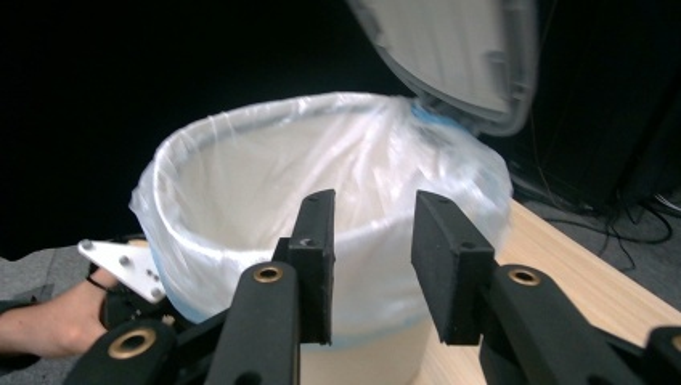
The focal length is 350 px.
Which one is closer up, the spot at pixel [593, 122] or the spot at pixel [627, 214]? Answer in a sentence.
Between the spot at pixel [593, 122] and the spot at pixel [627, 214], the one closer to the camera is the spot at pixel [593, 122].

Which one is closer up, the spot at pixel [583, 79] or the spot at pixel [442, 356]? Answer in a sentence.
Between the spot at pixel [583, 79] and the spot at pixel [442, 356], the one closer to the camera is the spot at pixel [442, 356].

Which one is closer up, the spot at pixel [79, 223] or the spot at pixel [354, 336]? Answer in a sentence.
Between the spot at pixel [79, 223] and the spot at pixel [354, 336], the one closer to the camera is the spot at pixel [354, 336].

how far is the spot at pixel [583, 79] from the spot at pixel [354, 336] in real life
Answer in a sentence.
Between the spot at pixel [354, 336] and the spot at pixel [583, 79], the distance is 1458 millimeters.

